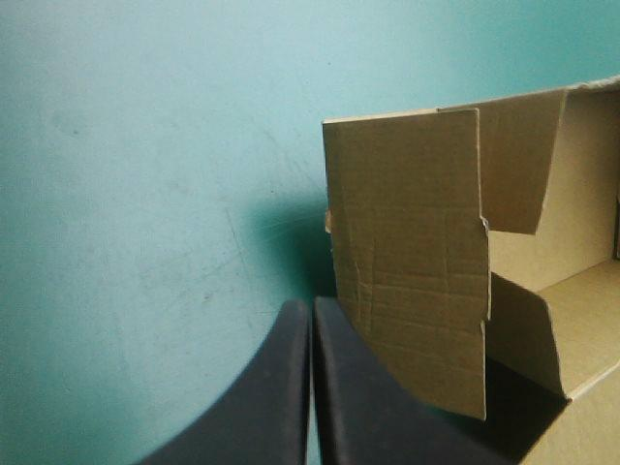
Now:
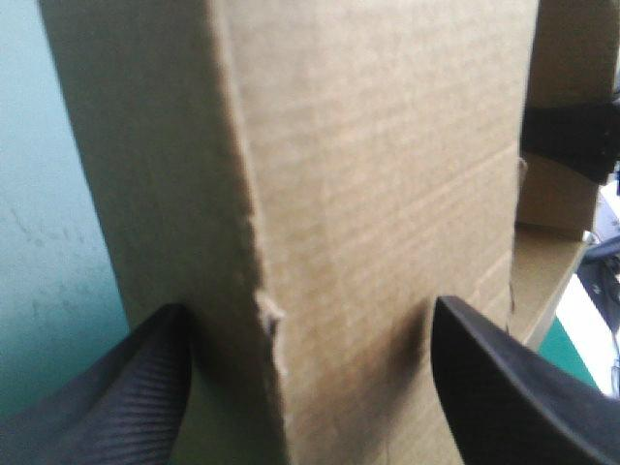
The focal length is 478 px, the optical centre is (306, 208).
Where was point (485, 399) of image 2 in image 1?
on the gripper
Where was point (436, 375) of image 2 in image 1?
on the gripper
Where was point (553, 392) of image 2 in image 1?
on the gripper
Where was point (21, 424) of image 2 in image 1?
on the gripper
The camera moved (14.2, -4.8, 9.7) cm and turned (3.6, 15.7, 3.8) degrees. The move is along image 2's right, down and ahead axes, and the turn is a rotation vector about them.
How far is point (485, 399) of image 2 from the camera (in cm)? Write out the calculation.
Same point in image 1: it moves with the camera, so can't triangulate
Depth by eye ≈ 8.9 cm
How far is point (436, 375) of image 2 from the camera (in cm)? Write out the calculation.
Same point in image 1: it moves with the camera, so can't triangulate
Depth by eye ≈ 11.6 cm
